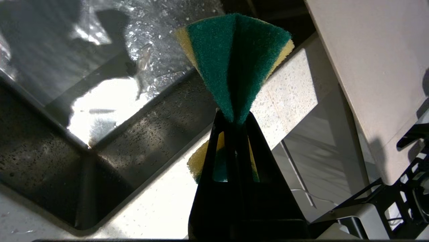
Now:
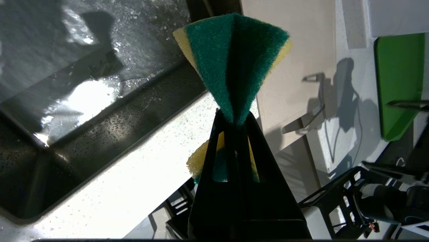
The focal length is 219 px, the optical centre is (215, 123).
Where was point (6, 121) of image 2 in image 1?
[50, 124]
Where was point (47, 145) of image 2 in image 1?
[89, 147]
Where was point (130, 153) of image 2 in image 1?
[182, 157]
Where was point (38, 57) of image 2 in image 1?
[75, 57]
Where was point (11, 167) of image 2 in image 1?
[62, 174]
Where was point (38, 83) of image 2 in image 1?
[77, 84]
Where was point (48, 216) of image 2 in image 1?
[105, 228]
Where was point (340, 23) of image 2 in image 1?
out of view
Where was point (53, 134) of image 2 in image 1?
[94, 135]
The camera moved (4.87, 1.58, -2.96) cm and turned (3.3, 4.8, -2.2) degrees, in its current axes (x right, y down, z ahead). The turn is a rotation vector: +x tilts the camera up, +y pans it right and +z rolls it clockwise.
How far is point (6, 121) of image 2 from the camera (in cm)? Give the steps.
Match in image 1: (50, 124)
Lens distortion: small
Corrected for the turn = (50, 124) rotated by (-3.3, -4.8, 2.2) degrees = (19, 130)
Parallax in x = 19 - 6 = 13 px
Pixels from centre = 19 - 215 = -196 px
Depth = (focal length · move right - pixels from centre · move ahead) / parallax = (219 · 4.87 - (-196) · (-2.96)) / 13 = (1066.53 - 580.16) / 13 = 486.37 / 13 = 37.4 cm
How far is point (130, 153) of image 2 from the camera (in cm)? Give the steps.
Match in image 1: (182, 157)
Lens distortion: small
Corrected for the turn = (182, 157) rotated by (-3.3, -4.8, 2.2) degrees = (161, 169)
Parallax in x = 161 - 130 = 31 px
Pixels from centre = 161 - 215 = -54 px
Depth = (focal length · move right - pixels from centre · move ahead) / parallax = (219 · 4.87 - (-54) · (-2.96)) / 31 = (1066.53 - 159.84) / 31 = 906.69 / 31 = 29.2 cm
